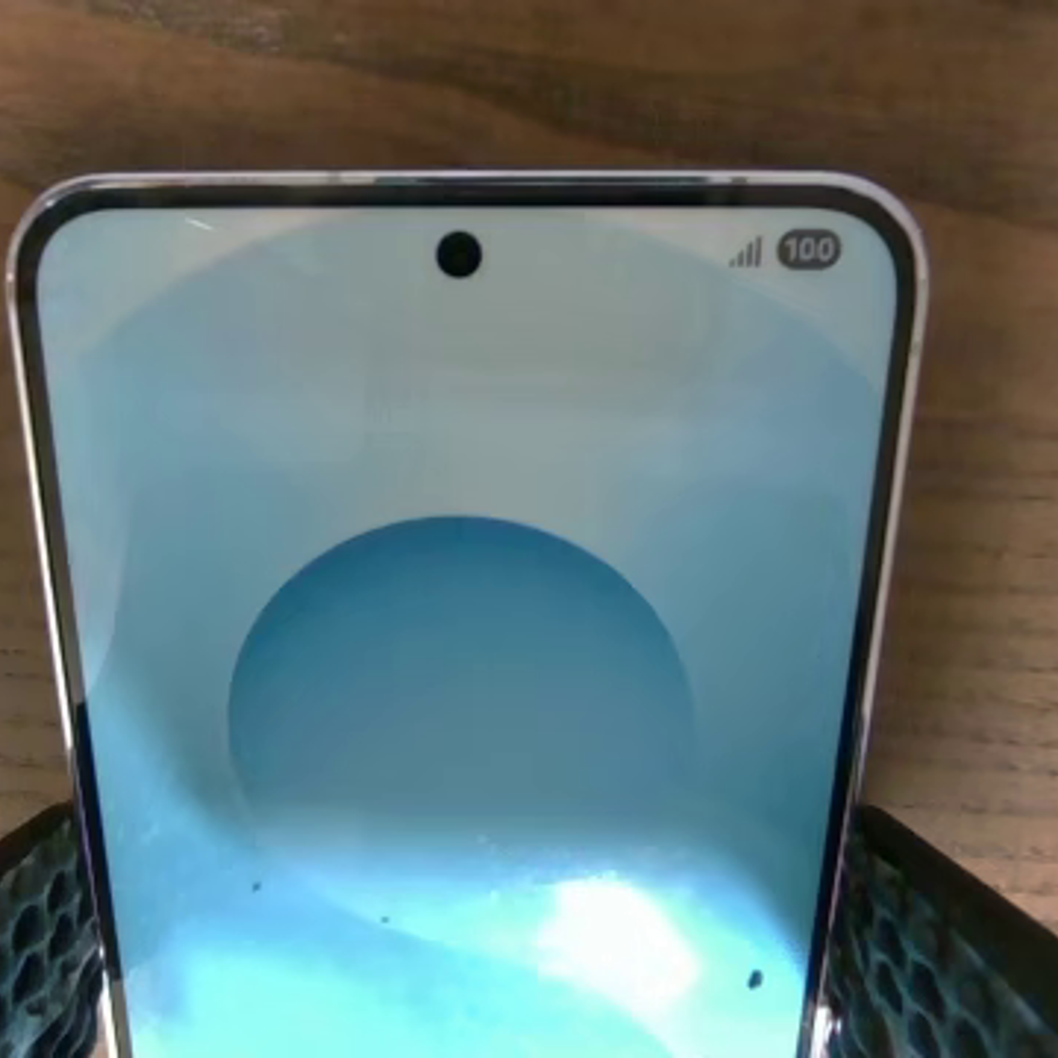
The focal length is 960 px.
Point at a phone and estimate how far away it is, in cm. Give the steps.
Pixel: (465, 421)
Edge pixels: (51, 615), (880, 615)
Span in the image = 880 − 51 = 829 px
True span ≈ 6.9 cm
Distance = focal length × true span / span in the image = 960 × 6.9 / 829 = 8.0 cm
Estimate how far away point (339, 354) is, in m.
0.072
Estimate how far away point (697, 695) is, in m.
0.080
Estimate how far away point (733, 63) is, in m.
0.074
